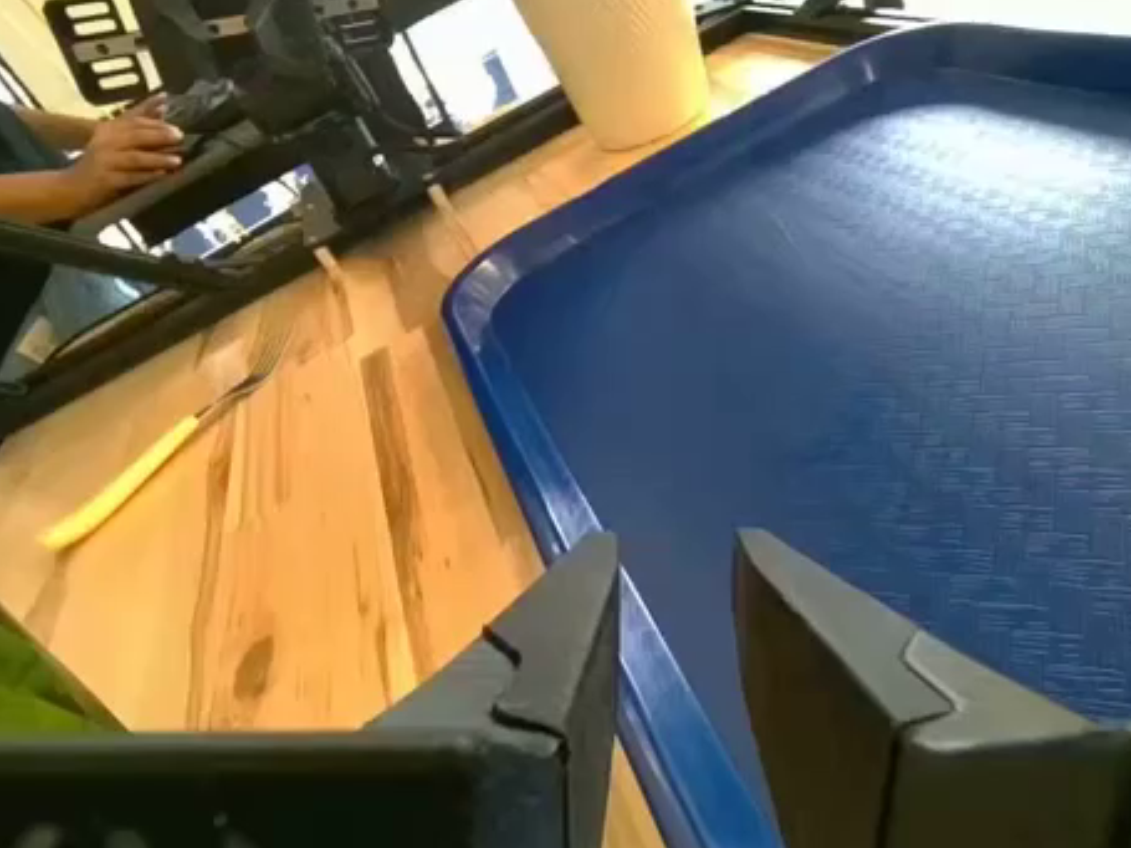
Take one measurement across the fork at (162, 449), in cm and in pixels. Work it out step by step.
Actual size: about 21.4 cm
Opposite edges: (63, 548), (289, 324)
Size in pixels = sqrt((289 - 63)^2 + (548 - 324)^2) = 318 px
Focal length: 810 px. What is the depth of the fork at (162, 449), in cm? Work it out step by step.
Distance from the camera = focal length * actual size / size in pixels = 810 * 21.4 / 318 = 54.5 cm
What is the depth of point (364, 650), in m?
0.304
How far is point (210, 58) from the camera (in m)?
0.475
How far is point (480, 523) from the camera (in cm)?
33.4
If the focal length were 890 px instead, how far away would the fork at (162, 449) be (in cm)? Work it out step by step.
Distance from the camera = focal length * actual size / size in pixels = 890 * 21.4 / 318 = 59.9 cm
